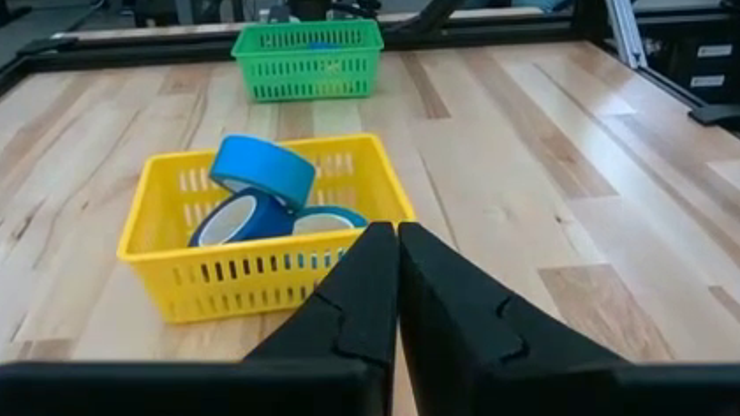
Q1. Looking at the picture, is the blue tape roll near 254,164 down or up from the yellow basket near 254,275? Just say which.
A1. up

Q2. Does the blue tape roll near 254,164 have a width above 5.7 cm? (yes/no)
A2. no

